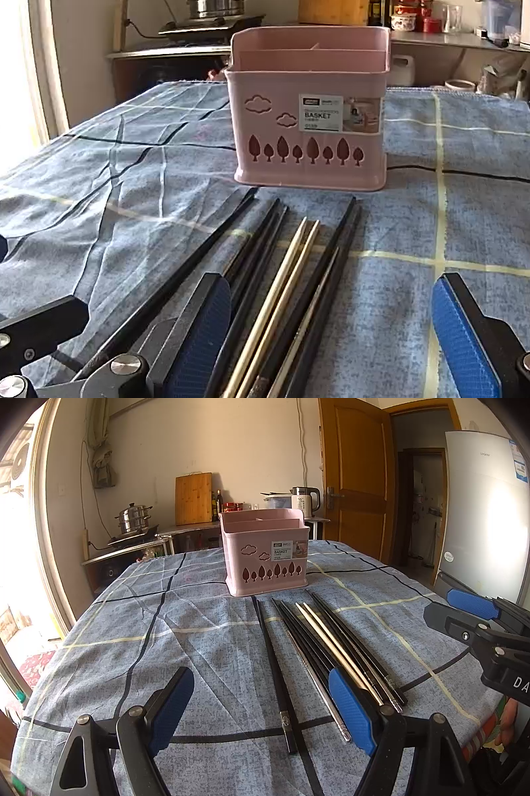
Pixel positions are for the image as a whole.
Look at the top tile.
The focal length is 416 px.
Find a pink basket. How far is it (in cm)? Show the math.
Pixel: (310, 116)
Edge pixels: (231, 106), (381, 109)
Size in pixels = sqrt((381 - 231)^2 + (109 - 106)^2) = 150 px
True size ≈ 13.8 cm
Depth = focal length * true size / size in pixels = 416 * 13.8 / 150 = 38.3 cm
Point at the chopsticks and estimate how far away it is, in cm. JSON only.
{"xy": [276, 318], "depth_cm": 23.2}
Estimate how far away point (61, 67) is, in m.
1.305
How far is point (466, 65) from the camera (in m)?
1.684
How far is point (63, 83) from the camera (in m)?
1.333
